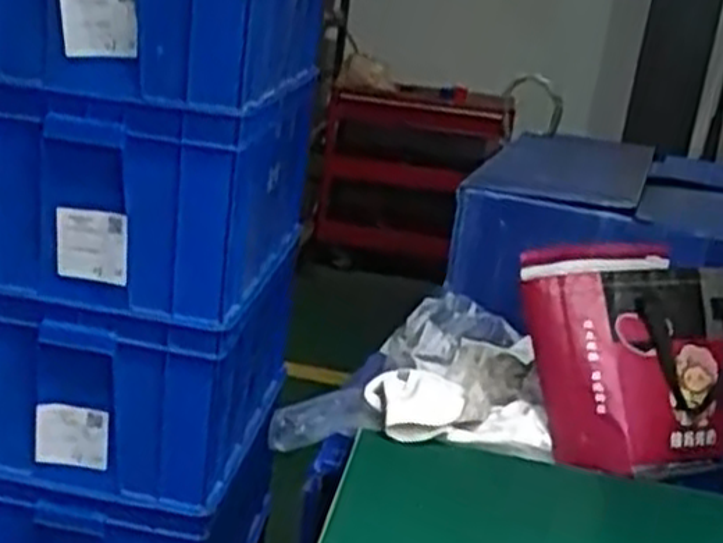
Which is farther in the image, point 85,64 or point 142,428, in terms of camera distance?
point 142,428

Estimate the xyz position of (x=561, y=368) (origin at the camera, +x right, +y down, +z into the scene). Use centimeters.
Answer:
(22.9, 11.1, 112.8)

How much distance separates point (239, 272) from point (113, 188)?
21.3 centimetres

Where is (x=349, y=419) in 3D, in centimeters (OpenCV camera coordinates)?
(-1.4, 17.3, 113.8)

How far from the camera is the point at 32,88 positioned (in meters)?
1.216

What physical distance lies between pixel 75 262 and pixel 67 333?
99mm

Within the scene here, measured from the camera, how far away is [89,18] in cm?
118.2

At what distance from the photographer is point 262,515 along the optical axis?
186.9 centimetres

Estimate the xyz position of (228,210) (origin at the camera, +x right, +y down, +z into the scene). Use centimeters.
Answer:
(-17.6, -8.0, 127.8)

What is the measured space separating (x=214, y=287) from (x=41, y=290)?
23.3cm

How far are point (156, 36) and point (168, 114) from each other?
3.80 inches

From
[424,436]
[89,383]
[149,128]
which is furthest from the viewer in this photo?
[89,383]

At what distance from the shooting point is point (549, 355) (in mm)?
1141

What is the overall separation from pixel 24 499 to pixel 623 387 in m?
0.860

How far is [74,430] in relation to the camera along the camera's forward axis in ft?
4.422

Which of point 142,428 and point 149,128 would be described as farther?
point 142,428

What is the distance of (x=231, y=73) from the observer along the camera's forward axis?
4.017 feet

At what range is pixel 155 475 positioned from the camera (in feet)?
4.453

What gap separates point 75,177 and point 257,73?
272mm

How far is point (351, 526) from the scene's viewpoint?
3.396 ft

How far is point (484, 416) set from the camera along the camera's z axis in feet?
3.742

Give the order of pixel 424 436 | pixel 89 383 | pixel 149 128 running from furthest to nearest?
1. pixel 89 383
2. pixel 149 128
3. pixel 424 436

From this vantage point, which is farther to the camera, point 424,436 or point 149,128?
point 149,128
